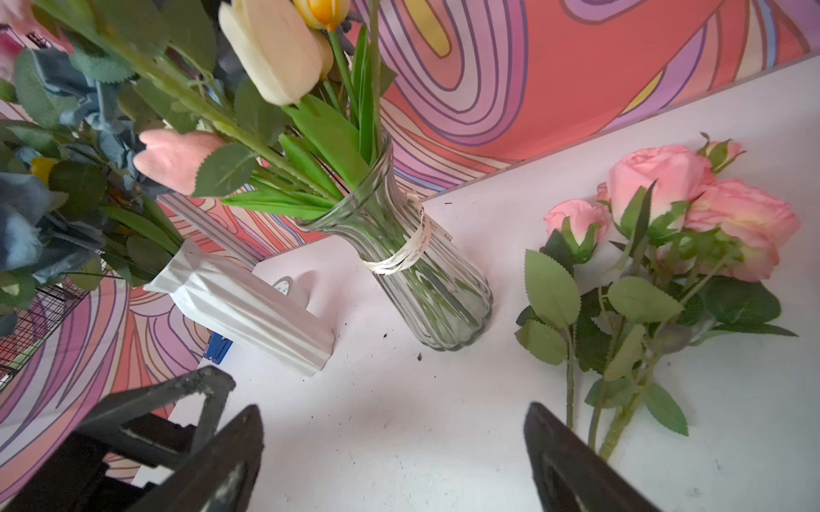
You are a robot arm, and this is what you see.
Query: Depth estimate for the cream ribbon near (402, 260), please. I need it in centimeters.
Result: 24.8 cm from the camera.
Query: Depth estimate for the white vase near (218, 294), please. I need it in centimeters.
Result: 34.1 cm from the camera.
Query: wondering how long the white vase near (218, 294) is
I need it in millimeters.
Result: It's 236 mm long.
